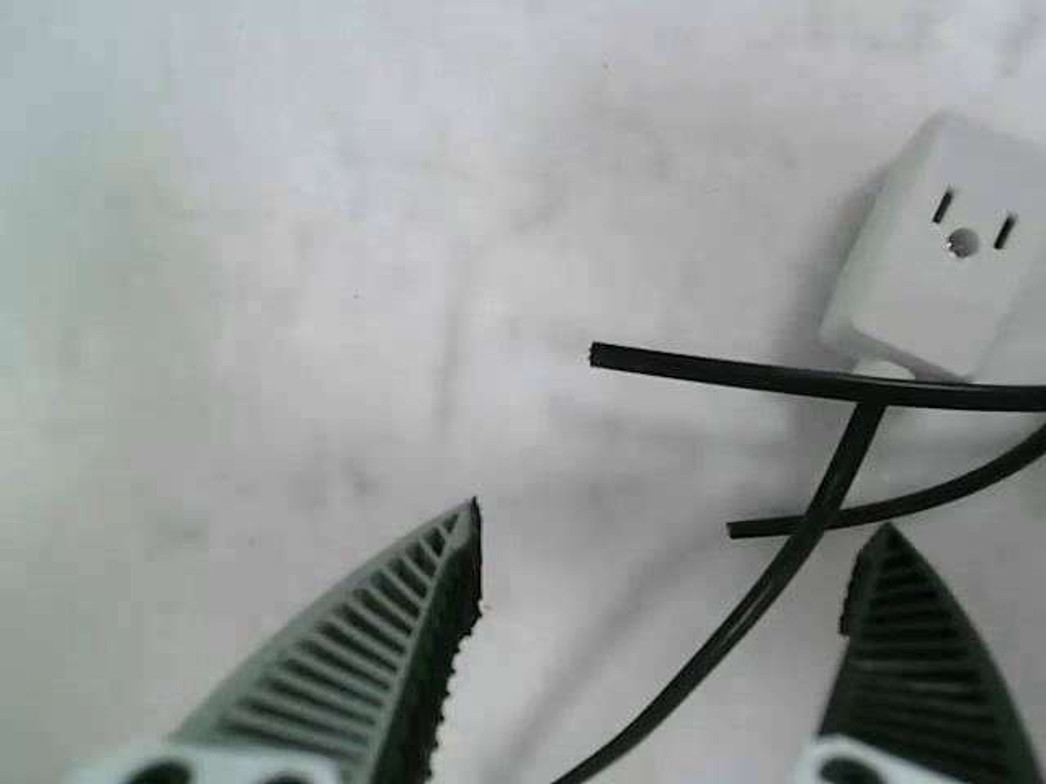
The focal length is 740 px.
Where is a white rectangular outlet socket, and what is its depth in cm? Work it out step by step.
Pixel: (950, 240)
Endpoints: (893, 361), (1000, 134)
Size in the image = √((1000 − 893)² + (361 − 134)²) = 251 px
Actual size ≈ 4.1 cm
Distance from the camera = focal length × actual size / size in the image = 740 × 4.1 / 251 = 12.1 cm
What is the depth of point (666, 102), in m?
0.15
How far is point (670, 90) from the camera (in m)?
0.15
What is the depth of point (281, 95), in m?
0.16
